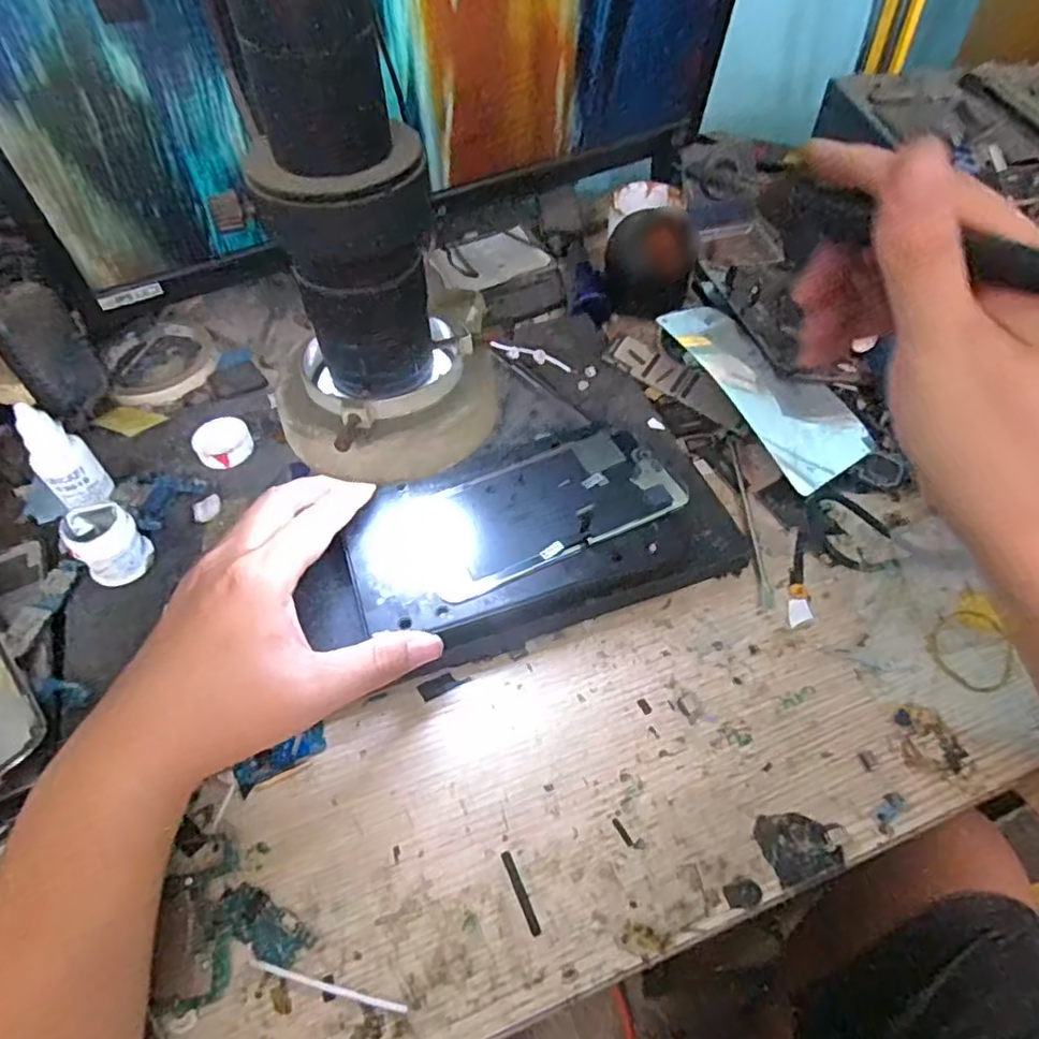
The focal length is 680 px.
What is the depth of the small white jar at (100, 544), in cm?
37.8
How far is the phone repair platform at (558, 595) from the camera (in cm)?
39.6
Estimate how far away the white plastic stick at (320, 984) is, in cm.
28.6
